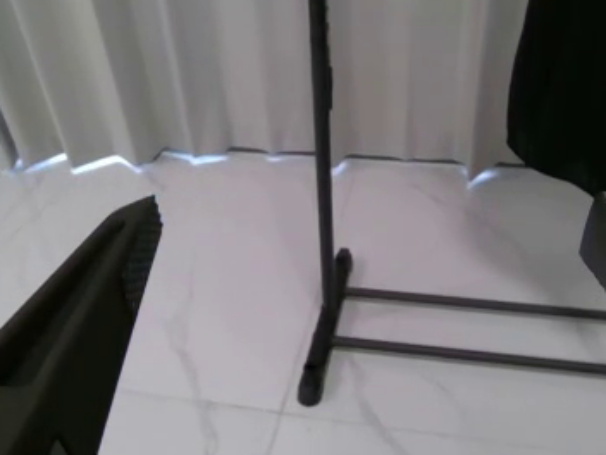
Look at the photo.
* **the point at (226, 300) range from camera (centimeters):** 117.6
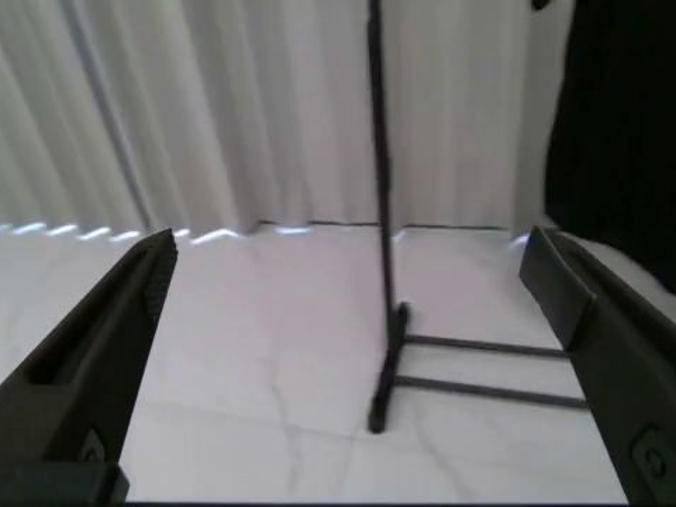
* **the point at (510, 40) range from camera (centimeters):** 128.5
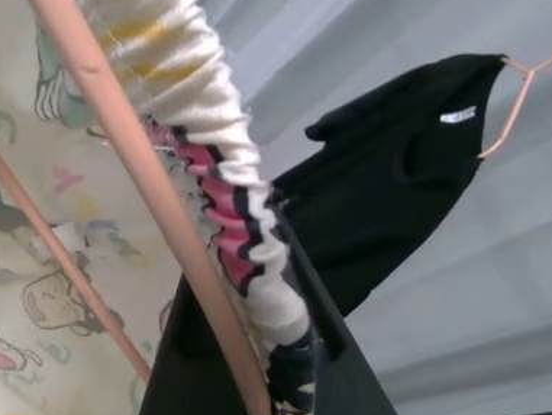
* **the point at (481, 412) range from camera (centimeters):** 109.1
